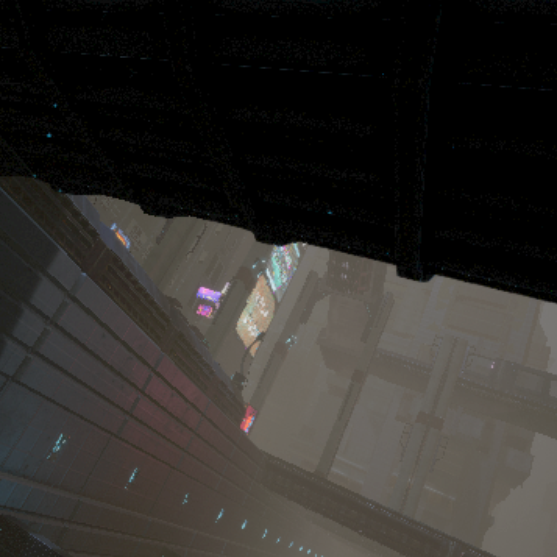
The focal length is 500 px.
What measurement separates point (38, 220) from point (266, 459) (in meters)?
26.7

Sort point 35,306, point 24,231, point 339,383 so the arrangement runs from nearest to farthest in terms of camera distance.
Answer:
point 24,231 → point 35,306 → point 339,383

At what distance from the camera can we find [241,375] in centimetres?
3257

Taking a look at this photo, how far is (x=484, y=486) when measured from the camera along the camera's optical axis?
5401cm

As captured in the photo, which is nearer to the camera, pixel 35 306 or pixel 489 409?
pixel 35 306

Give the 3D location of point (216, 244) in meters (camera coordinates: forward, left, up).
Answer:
(40.97, 5.28, 2.74)

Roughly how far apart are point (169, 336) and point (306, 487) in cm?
1872

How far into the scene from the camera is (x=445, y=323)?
6397 cm

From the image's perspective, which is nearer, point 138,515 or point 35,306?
point 35,306

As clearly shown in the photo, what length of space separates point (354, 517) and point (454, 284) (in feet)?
137

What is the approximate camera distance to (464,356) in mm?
49492

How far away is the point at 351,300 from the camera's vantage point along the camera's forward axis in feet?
160

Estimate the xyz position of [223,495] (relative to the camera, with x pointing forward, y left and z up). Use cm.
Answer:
(2956, 337, -1313)

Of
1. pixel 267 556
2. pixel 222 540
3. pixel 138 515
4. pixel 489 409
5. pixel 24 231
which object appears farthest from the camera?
pixel 489 409

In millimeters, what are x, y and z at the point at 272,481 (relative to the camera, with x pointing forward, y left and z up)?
(34635, 541, -14275)

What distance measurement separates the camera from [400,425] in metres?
58.9

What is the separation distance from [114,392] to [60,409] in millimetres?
2286

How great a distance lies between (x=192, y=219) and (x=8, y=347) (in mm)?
15275

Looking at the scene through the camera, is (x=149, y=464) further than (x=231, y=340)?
No

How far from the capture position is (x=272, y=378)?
45.2 metres

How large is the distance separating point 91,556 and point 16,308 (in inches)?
462

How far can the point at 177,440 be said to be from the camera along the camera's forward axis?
22391 millimetres

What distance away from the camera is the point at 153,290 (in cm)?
1939
